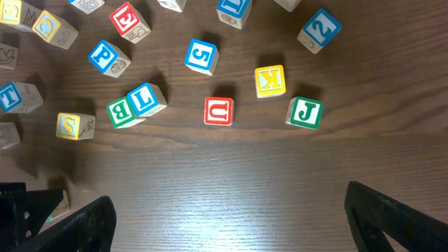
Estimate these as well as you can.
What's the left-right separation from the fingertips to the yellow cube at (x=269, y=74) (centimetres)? right 5.0 cm
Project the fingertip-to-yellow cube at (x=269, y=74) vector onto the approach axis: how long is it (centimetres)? 17.3 cm
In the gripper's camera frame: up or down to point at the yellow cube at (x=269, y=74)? up
